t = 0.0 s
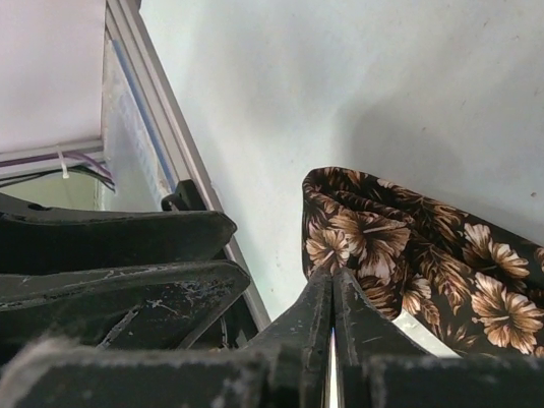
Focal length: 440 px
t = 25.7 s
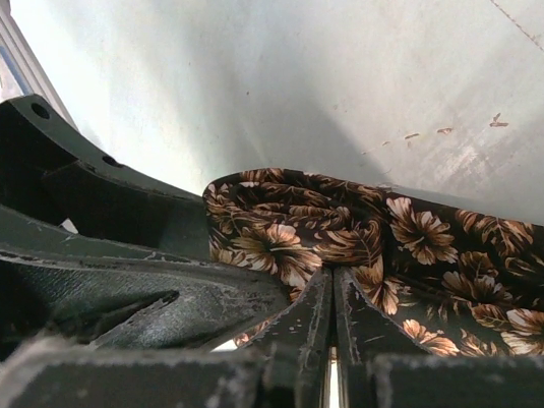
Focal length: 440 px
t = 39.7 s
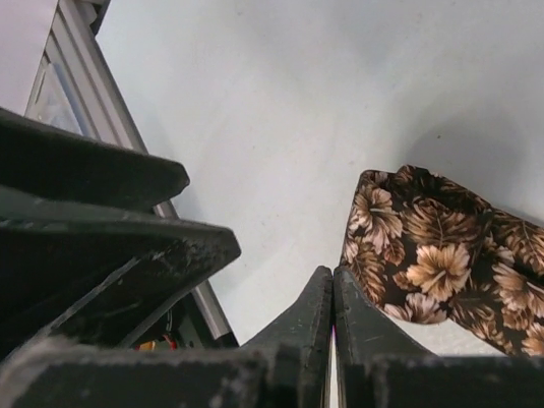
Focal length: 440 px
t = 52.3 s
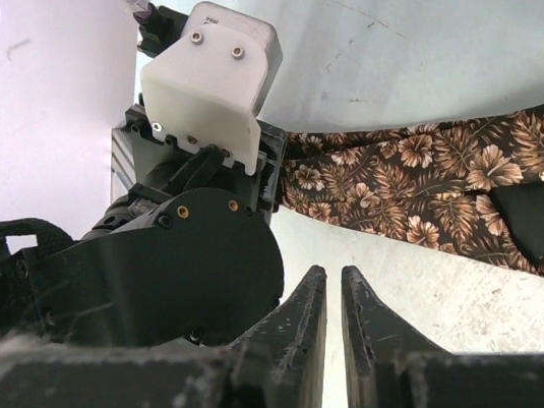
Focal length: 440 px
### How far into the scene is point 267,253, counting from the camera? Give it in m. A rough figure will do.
0.16

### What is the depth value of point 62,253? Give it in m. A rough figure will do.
0.14

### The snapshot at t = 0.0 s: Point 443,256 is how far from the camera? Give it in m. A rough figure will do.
0.14

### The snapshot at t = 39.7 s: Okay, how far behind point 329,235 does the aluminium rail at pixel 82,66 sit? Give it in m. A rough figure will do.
0.20

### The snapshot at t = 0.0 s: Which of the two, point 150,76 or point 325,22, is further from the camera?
point 150,76

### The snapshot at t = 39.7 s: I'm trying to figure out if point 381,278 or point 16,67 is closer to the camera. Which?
point 381,278

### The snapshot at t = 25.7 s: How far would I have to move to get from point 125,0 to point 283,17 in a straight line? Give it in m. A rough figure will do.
0.13

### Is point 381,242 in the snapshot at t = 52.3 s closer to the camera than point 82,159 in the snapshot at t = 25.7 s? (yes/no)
No.

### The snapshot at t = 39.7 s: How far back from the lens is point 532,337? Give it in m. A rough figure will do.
0.16

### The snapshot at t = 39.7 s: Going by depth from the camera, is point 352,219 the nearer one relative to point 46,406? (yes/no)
No.

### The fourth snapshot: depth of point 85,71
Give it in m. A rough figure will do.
0.66

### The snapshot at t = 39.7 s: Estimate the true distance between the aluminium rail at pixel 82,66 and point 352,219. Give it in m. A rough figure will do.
0.37

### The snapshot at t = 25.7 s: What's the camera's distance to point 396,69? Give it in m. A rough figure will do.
0.12

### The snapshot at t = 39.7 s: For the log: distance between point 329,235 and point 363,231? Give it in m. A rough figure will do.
0.07

